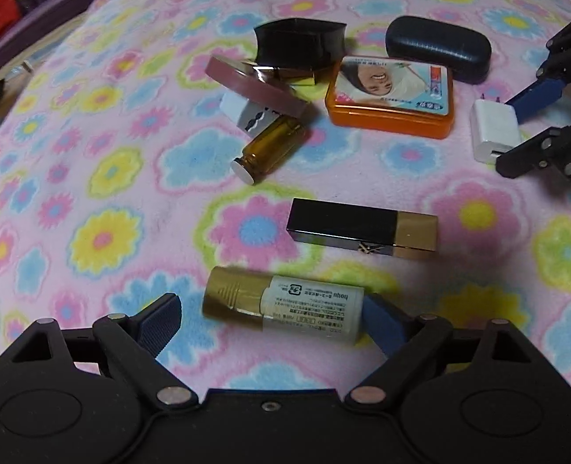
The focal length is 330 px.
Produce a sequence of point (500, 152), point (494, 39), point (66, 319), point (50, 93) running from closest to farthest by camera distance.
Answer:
point (500, 152), point (66, 319), point (494, 39), point (50, 93)

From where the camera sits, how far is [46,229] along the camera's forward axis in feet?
0.758

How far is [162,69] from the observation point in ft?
0.976

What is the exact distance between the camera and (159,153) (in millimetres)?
238

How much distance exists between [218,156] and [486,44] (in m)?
0.223

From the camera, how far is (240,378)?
0.167 m

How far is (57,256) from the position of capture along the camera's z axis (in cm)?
21.4

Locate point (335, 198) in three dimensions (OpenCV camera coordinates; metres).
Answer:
(0.030, -0.020, 0.195)

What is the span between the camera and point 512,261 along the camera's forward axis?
15.6 cm

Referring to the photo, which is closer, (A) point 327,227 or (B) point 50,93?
(A) point 327,227

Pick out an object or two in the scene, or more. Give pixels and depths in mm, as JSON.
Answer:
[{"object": "gold-capped bottle", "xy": [282, 307], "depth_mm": 159}, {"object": "flowered blanket", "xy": [93, 181], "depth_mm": 243}]

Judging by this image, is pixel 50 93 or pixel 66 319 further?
pixel 50 93

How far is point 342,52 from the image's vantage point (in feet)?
0.762

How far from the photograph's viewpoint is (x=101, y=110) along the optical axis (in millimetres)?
300

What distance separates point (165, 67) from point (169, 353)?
27.9 cm

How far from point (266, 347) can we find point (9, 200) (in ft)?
1.057

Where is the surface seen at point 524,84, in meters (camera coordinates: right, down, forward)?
(0.194, -0.116, 0.193)

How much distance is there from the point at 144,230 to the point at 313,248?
0.372ft
